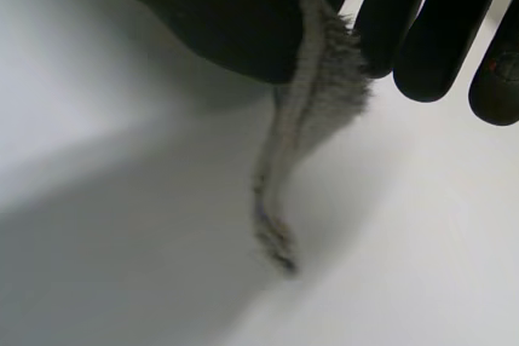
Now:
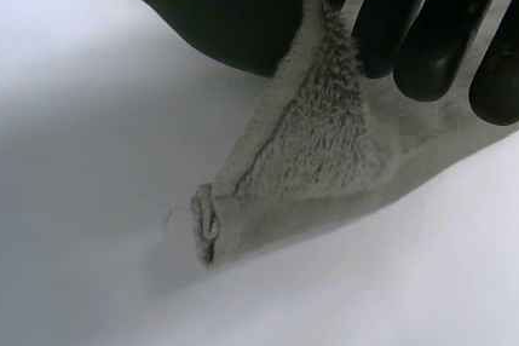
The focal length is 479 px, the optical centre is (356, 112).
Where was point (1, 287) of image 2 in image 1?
out of view
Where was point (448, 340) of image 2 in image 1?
out of view
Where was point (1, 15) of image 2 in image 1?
out of view
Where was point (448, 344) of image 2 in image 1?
out of view
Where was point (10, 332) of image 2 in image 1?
out of view
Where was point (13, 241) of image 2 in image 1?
out of view
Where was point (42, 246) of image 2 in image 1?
out of view
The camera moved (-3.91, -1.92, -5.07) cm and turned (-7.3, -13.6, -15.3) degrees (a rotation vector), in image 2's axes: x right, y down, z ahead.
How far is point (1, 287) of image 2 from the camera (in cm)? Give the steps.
Match in image 1: out of view, so can't triangulate
Depth ≈ 15.9 cm
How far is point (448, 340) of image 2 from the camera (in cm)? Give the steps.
Match in image 1: out of view, so can't triangulate
Depth ≈ 24.8 cm
